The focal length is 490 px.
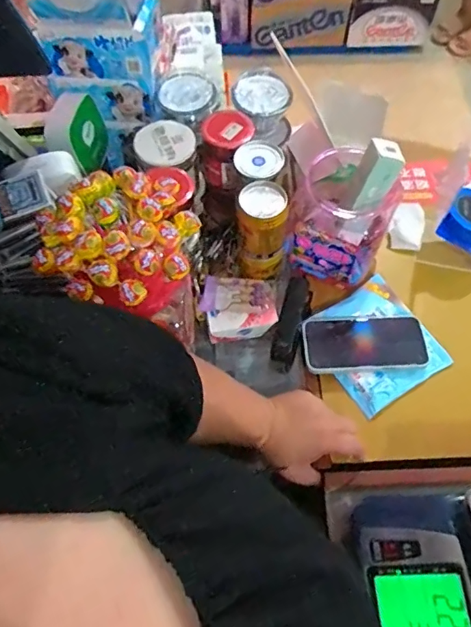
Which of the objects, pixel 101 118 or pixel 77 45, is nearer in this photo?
pixel 77 45

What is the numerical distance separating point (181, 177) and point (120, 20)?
0.196 m

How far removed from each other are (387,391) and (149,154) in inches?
17.65

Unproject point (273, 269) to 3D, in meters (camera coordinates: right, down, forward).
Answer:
(0.054, -0.062, 0.694)

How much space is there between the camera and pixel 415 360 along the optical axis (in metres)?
0.651

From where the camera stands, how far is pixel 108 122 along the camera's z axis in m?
0.717

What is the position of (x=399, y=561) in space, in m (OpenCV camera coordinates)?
(0.175, 0.263, 0.520)

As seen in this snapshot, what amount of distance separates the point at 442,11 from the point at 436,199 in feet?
6.636

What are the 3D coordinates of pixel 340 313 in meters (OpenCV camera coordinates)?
(0.150, 0.000, 0.699)

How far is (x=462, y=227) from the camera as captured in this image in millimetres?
678

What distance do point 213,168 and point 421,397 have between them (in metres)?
0.433

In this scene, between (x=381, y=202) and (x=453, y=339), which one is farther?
(x=453, y=339)

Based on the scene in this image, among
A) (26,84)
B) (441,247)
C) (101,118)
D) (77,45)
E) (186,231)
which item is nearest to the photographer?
(186,231)

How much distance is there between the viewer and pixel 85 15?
0.574 m

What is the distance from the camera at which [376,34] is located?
2302 mm

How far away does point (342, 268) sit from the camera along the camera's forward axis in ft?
2.233

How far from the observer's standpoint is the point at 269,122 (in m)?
0.713

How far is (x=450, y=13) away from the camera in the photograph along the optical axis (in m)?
2.294

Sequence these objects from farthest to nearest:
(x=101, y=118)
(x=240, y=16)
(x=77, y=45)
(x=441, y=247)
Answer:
(x=240, y=16) → (x=441, y=247) → (x=101, y=118) → (x=77, y=45)

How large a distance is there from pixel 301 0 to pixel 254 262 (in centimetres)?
198.8

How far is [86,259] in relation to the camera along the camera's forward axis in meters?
0.450

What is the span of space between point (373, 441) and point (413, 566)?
15.2 cm

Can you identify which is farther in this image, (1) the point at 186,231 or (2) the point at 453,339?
(2) the point at 453,339
